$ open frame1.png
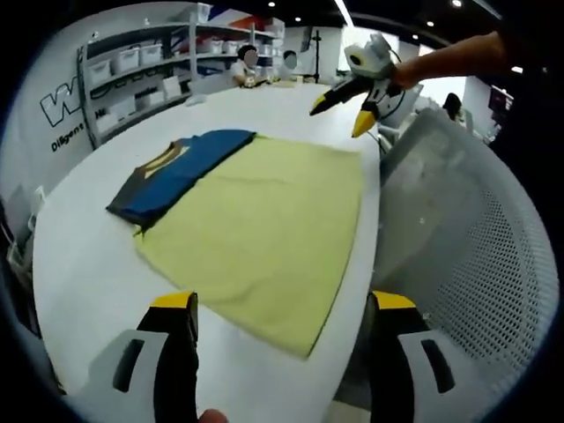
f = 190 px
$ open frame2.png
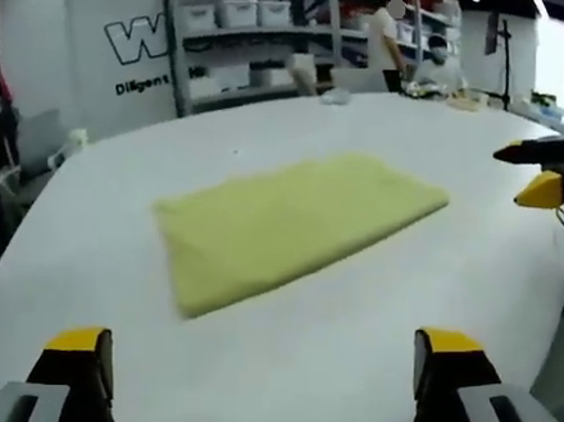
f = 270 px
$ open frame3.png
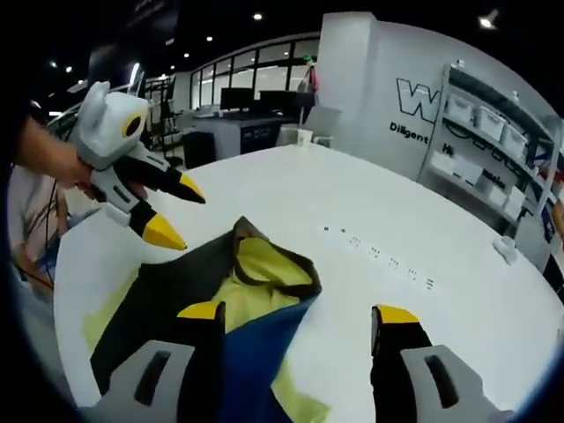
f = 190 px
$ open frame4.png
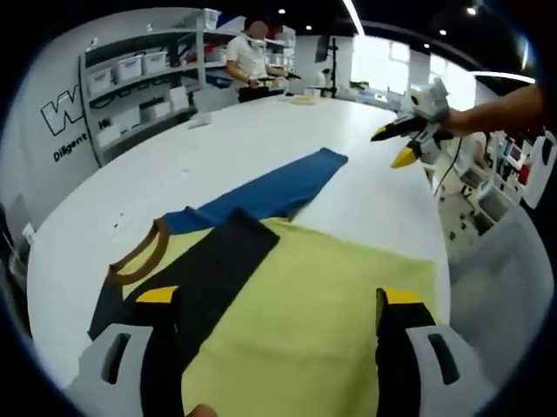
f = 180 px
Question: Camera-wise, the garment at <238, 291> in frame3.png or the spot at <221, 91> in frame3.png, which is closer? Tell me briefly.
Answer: I'd say the garment at <238, 291> in frame3.png.

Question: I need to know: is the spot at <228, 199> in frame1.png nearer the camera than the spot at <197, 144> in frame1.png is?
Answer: Yes.

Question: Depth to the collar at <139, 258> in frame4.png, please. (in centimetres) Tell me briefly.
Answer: About 21.1 centimeters.

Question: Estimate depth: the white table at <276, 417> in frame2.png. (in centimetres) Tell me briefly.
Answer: 13.3 centimeters, roughly.

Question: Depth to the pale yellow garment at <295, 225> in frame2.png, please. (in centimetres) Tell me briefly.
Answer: Roughly 31.1 centimeters from the viewpoint.

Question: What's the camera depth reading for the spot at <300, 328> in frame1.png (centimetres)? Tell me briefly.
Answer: Roughly 13.8 centimeters.

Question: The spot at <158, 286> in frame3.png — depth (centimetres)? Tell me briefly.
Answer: I'd say 19.6 centimeters.

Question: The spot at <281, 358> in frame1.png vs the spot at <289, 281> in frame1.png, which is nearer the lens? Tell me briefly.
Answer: The spot at <281, 358> in frame1.png sits closer.

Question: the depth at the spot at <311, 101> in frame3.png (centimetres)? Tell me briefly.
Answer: Estimated at 203.8 centimeters.

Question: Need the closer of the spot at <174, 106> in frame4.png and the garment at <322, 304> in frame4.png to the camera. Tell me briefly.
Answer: I'd say the garment at <322, 304> in frame4.png.

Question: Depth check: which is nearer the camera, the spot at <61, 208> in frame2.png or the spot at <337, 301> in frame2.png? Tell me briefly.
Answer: That's the spot at <337, 301> in frame2.png.

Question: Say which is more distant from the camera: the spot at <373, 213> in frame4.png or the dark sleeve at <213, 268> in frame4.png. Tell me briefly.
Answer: I'd go with the spot at <373, 213> in frame4.png.

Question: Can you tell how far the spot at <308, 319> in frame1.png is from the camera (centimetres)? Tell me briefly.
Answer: About 14.4 centimeters.

